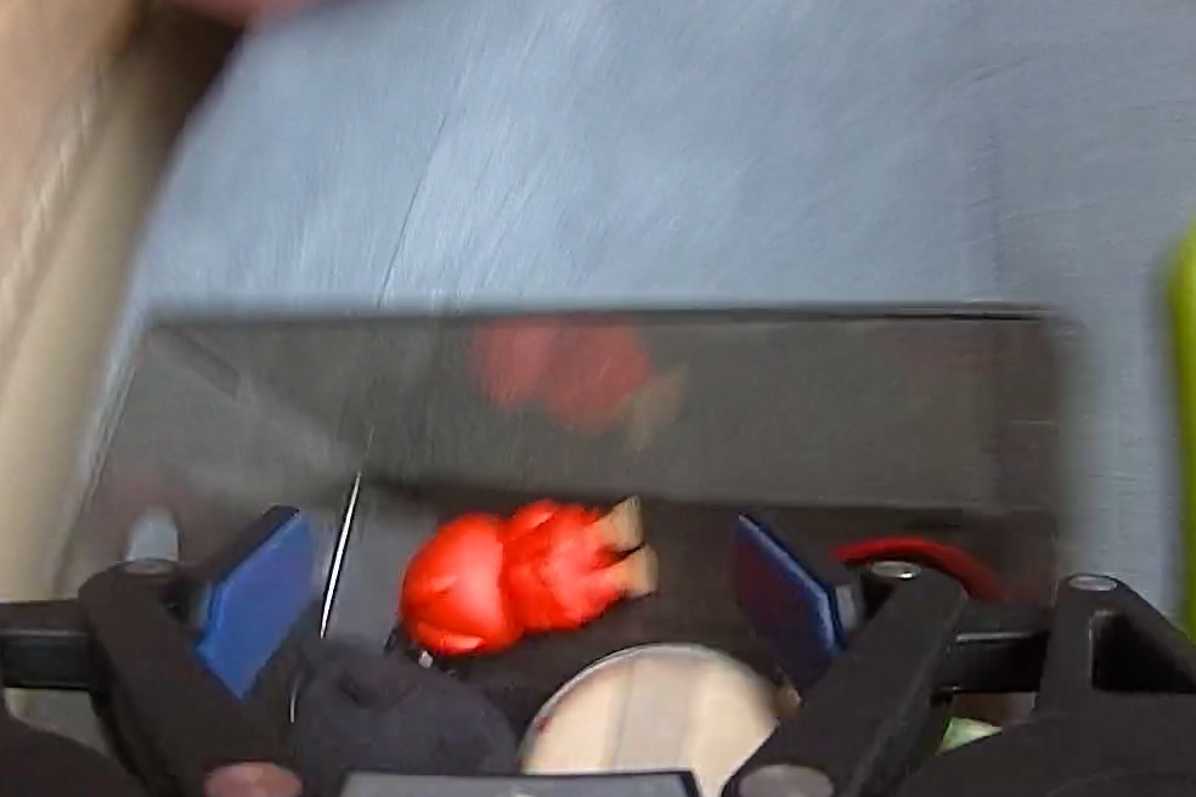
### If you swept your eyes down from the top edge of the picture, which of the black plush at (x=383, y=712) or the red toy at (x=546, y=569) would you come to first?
the red toy

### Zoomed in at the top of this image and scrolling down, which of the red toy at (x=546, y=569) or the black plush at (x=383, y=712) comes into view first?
the red toy

